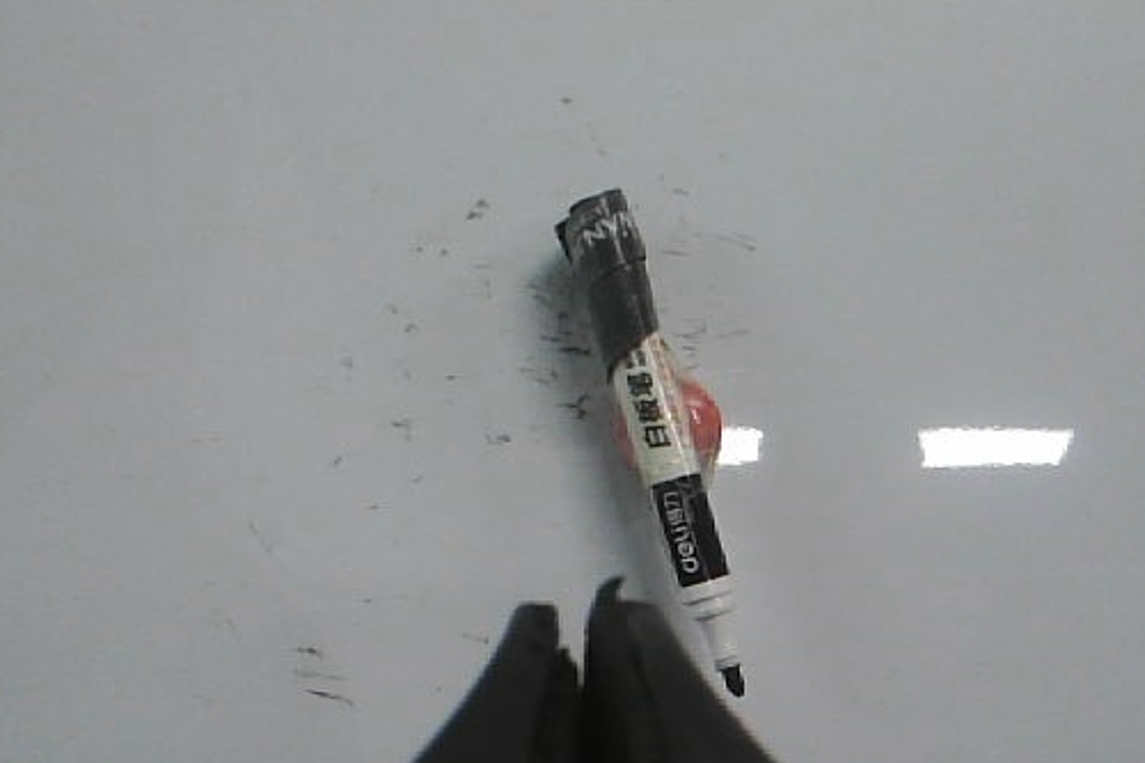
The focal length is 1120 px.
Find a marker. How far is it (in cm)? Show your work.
Position in the image: (603, 248)
Edges: (586, 198), (730, 621)
Size in the image = √((730 - 586)² + (621 - 198)²) = 447 px
True size ≈ 11.9 cm
Distance from the camera = focal length × true size / size in the image = 1120 × 11.9 / 447 = 29.8 cm
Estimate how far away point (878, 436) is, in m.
0.320
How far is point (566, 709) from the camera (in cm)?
11.0
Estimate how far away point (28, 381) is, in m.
0.328
